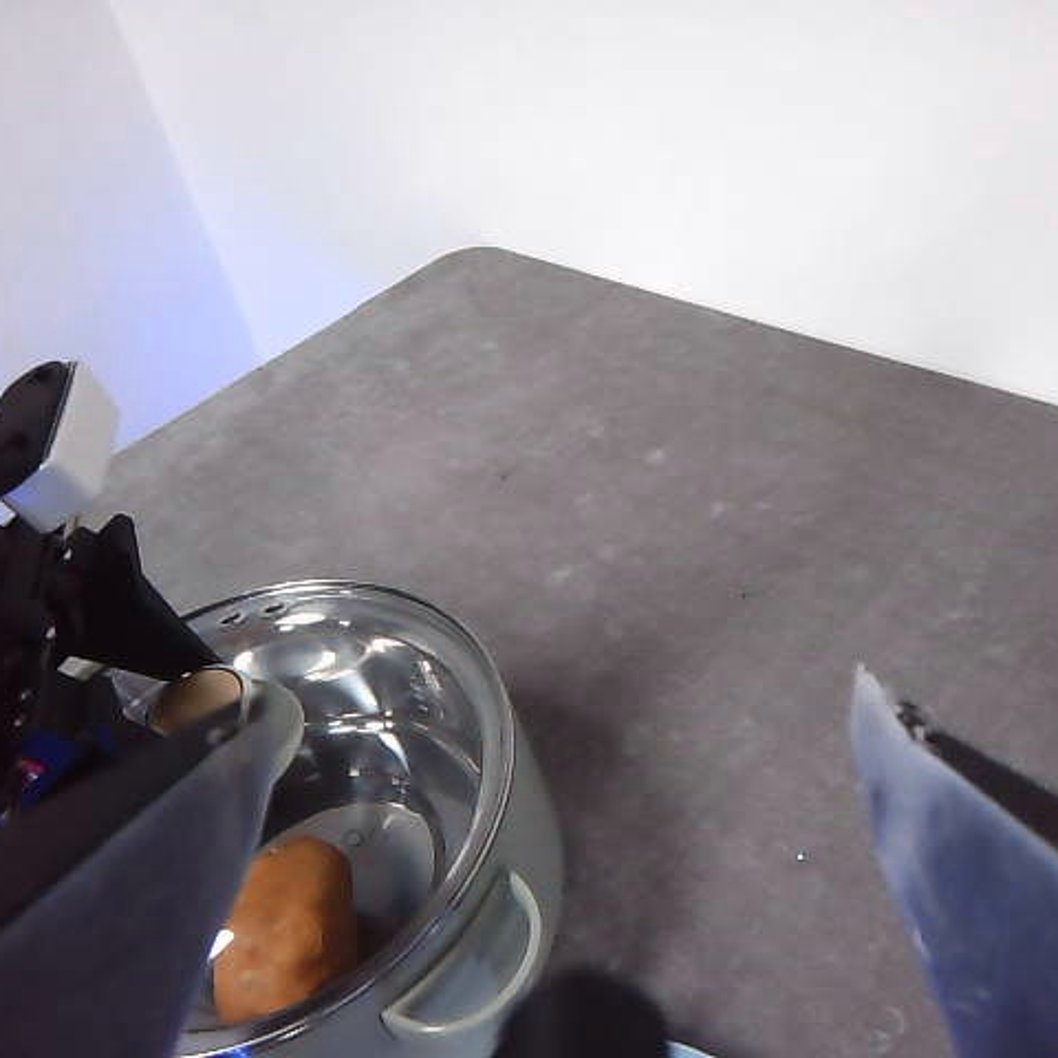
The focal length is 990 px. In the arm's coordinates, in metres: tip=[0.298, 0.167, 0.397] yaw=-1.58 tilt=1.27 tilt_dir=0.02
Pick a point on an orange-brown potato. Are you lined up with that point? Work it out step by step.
Orange-brown potato: pixel (287, 926)
Where the gripper would land if lowered straight down: below the image
Offset right in the image ≈ -0.143 m
Offset up in the image ≈ 0.136 m
Image right, in the arm's axes = (cos(yaw), sin(yaw)) = (cos(-1.58), sin(-1.58)) = (-0.009, -1.000)
Image up, in the arm's axes = (-sin(yaw), cos(yaw)) = (1.000, -0.009)
Move = offset right × image right + offset up × image up = -0.143 × (-0.009, -1.000) + 0.136 × (1.000, -0.009) = (0.137, 0.142) m
Target = tip + move = (0.298, 0.167) + (0.137, 0.142) = (0.435, 0.309) m
Length of the move = √(0.137² + 0.142²) = 0.197 m
Lined up (within 0.02 m)? 0.197 ≥ 0.02, so no
